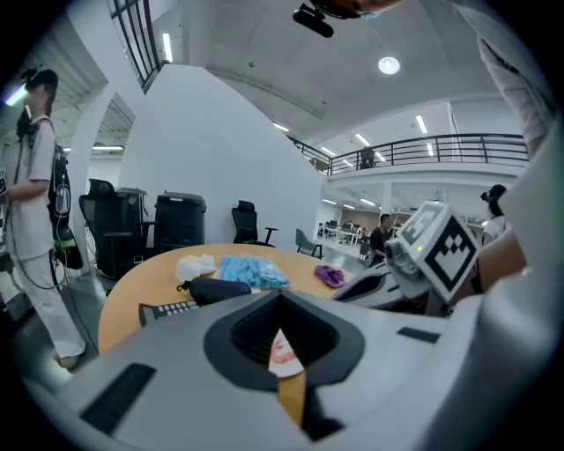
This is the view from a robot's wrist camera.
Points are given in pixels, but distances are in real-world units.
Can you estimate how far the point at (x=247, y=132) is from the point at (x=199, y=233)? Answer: approx. 1.86m
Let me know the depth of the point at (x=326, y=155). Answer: approx. 4.72m
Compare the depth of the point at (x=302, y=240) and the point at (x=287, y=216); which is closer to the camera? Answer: the point at (x=302, y=240)
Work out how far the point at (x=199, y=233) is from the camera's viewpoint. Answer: approx. 1.42m
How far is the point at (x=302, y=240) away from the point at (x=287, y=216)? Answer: approx. 0.92m
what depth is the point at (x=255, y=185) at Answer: approx. 2.28m
